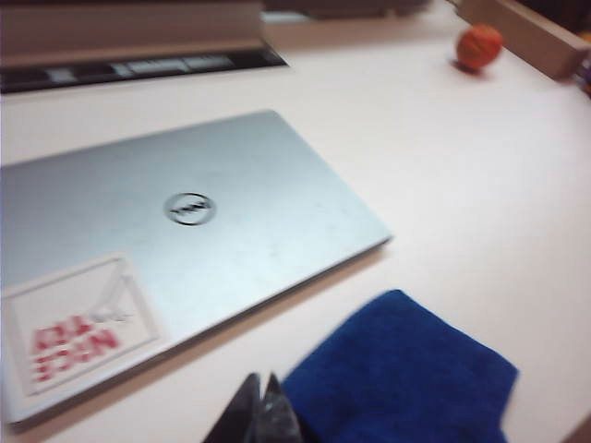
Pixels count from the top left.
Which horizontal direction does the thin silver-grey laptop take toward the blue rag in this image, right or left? right
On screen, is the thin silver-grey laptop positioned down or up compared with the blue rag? up
